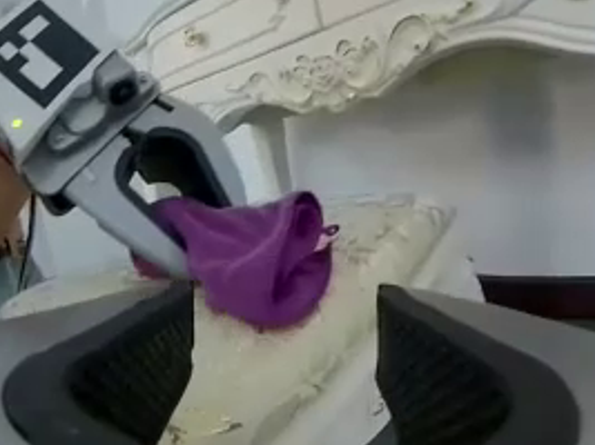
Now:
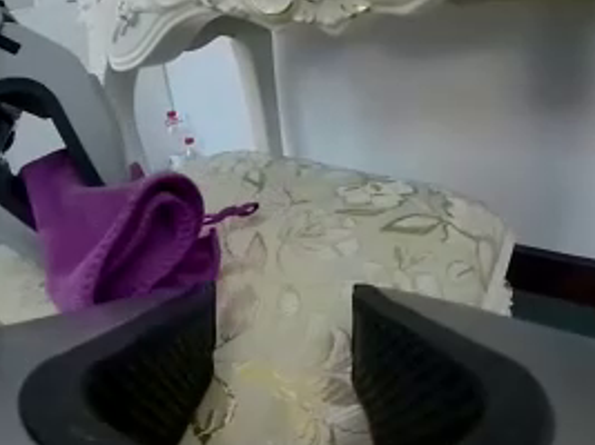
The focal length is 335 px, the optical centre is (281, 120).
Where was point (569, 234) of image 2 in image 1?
[552, 258]
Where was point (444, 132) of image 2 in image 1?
[433, 186]
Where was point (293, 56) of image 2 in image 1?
[302, 135]
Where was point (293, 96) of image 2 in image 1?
[302, 163]
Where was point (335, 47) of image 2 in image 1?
[336, 126]
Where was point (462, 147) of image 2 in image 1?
[449, 196]
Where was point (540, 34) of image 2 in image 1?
[494, 97]
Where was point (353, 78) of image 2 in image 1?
[354, 151]
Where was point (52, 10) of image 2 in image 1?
hidden
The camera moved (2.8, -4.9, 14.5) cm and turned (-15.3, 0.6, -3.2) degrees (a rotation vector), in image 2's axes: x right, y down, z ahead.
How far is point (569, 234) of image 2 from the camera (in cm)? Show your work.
Same point in image 1: (552, 258)
Lens distortion: too large to triangulate
Depth by eye ≈ 45.9 cm
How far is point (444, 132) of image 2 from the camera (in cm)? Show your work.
Same point in image 1: (433, 186)
Lens distortion: too large to triangulate
Depth by eye ≈ 57.8 cm
